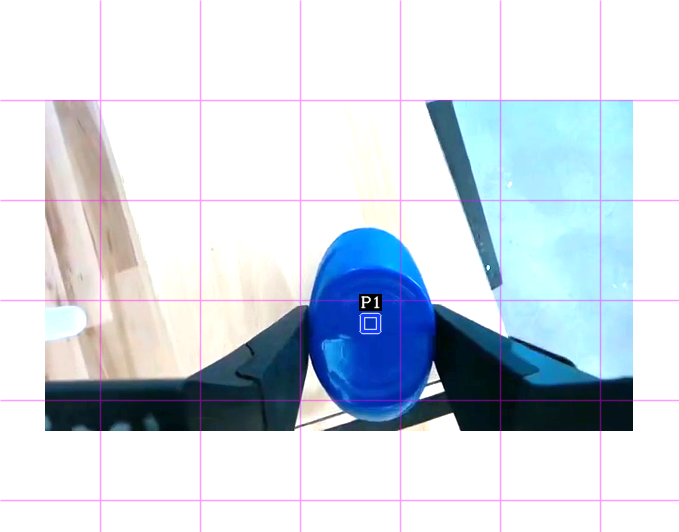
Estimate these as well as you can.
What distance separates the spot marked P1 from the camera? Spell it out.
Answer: Nine centimetres.
